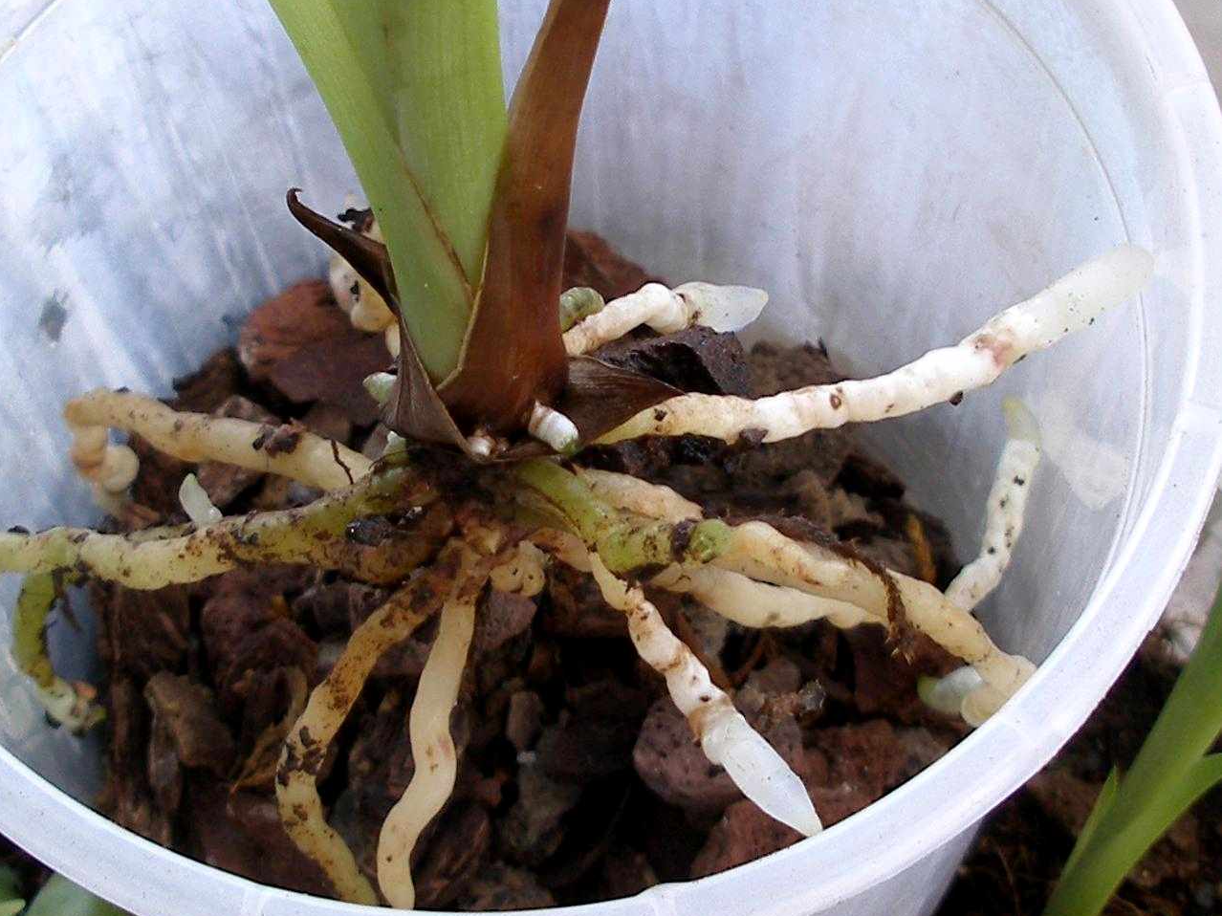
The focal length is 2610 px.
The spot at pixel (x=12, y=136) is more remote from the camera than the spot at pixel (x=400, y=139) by 6.2 cm.
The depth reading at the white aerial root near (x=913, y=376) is 24.4 cm.
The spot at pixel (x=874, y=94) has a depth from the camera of 29.1 cm.
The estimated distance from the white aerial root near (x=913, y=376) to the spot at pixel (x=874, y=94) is 5.4 cm.
